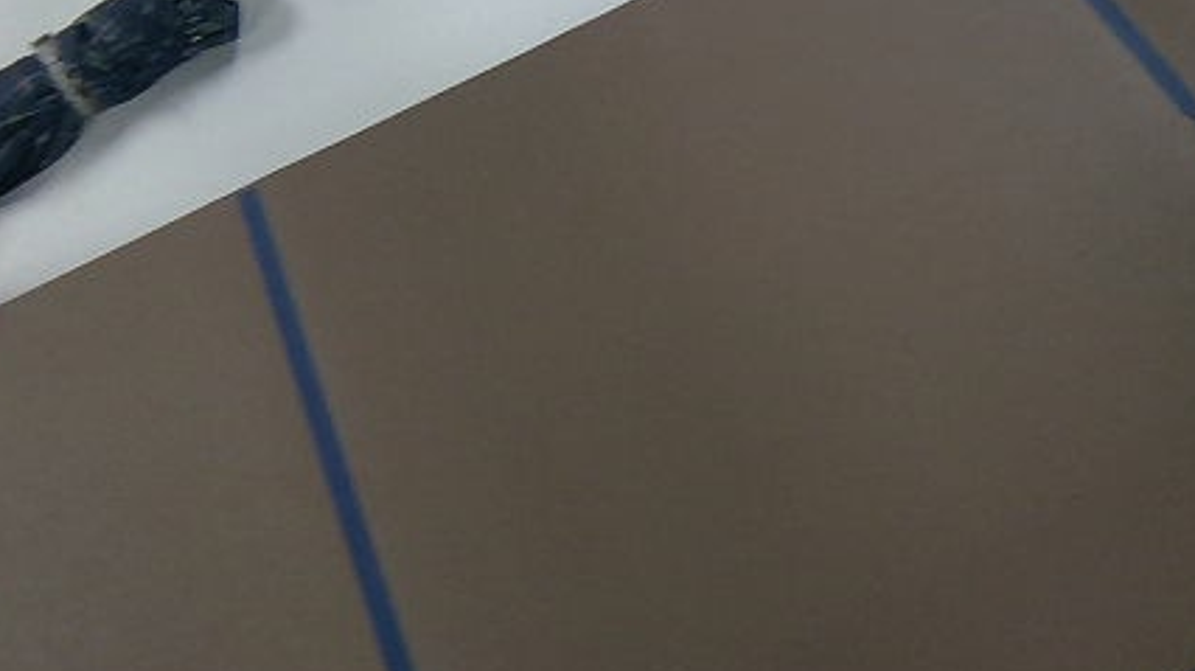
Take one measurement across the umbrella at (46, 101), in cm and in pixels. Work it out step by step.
Real size ≈ 5.3 cm
Edges: (20, 63), (74, 141)
Size in pixels = √((74 − 20)² + (141 − 63)²) = 95 px
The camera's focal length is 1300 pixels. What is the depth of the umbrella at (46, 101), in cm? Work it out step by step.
Distance from the camera = focal length × real size / size in pixels = 1300 × 5.3 / 95 = 72.5 cm
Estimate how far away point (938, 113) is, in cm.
60.8
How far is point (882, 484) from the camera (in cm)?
52.5
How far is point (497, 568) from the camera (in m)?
0.525
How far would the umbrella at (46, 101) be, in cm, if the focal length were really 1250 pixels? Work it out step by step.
Distance from the camera = focal length × real size / size in pixels = 1250 × 5.3 / 95 = 69.7 cm
